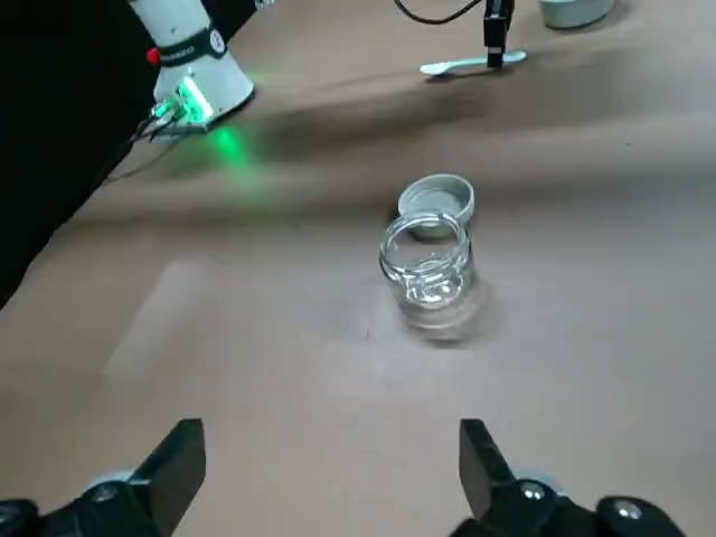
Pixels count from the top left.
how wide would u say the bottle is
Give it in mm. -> 79mm
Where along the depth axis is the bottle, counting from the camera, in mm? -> 393mm
